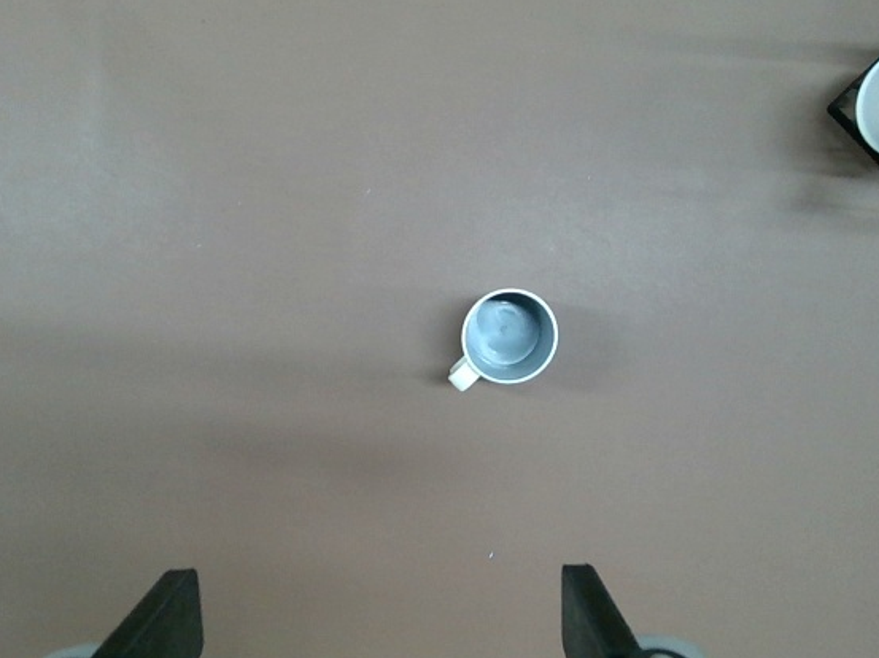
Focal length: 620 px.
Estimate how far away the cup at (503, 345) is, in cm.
62.0
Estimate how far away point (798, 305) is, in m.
0.60
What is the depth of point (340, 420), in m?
0.65
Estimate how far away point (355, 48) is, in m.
0.61
